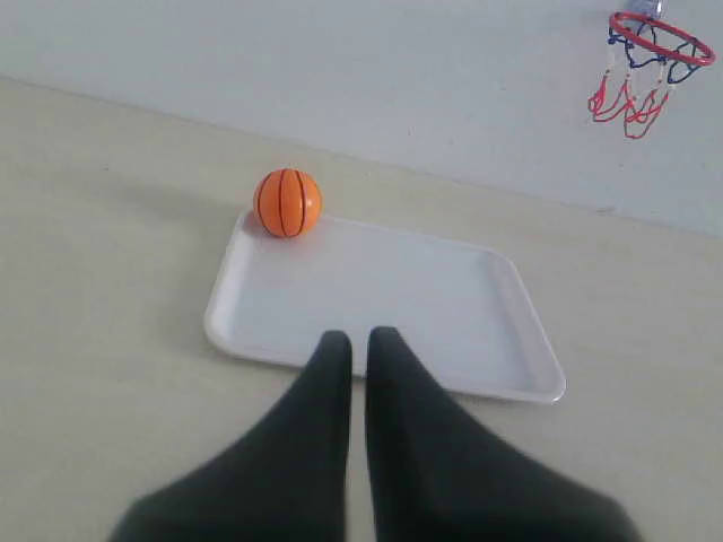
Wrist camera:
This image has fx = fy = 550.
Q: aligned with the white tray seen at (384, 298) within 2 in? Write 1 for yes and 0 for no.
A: 0
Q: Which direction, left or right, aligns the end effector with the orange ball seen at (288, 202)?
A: Left.
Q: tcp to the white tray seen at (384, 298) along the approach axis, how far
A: About 0.309 m.
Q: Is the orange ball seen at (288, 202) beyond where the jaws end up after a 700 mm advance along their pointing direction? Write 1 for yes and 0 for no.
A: 0
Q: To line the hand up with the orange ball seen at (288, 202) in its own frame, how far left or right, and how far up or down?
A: 0.062 m left / 0.059 m down.
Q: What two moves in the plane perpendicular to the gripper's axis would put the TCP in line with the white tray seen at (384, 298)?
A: 0.019 m right / 0.128 m down.
